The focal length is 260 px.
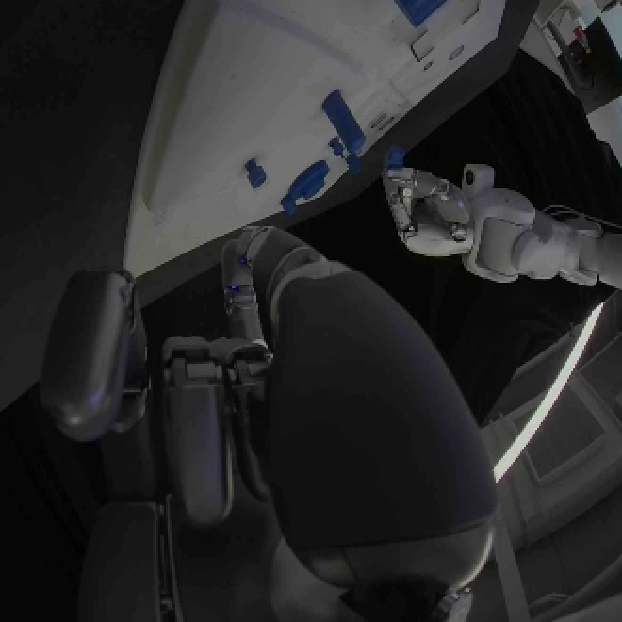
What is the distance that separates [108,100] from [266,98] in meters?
0.082

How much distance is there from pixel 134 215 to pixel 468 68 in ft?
1.694

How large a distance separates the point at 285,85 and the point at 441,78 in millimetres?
307

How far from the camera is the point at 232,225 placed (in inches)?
11.53

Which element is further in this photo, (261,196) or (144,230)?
(261,196)

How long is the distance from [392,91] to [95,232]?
1.006 ft

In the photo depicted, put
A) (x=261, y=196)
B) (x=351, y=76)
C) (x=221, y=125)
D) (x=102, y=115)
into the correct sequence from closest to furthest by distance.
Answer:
(x=102, y=115) → (x=221, y=125) → (x=351, y=76) → (x=261, y=196)

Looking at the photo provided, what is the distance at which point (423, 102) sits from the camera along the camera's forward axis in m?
0.362

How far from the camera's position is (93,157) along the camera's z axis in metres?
0.087

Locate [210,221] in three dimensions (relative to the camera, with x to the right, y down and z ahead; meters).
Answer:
(-0.101, -0.073, 0.237)

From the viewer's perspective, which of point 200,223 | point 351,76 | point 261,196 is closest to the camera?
point 351,76

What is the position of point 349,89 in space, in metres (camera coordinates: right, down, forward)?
(0.032, -0.137, 0.167)

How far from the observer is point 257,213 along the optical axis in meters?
0.322

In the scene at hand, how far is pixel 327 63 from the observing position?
0.125m

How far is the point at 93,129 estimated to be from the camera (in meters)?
0.076

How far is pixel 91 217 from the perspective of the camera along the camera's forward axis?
0.115 meters

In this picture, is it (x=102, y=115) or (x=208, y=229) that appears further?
(x=208, y=229)

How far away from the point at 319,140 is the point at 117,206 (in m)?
0.196

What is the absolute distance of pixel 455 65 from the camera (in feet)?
0.836

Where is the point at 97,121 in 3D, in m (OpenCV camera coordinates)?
(-0.094, -0.068, 0.075)

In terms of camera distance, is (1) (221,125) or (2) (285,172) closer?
(1) (221,125)

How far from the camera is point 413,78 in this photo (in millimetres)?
224

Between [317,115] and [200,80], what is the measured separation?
11.5 cm
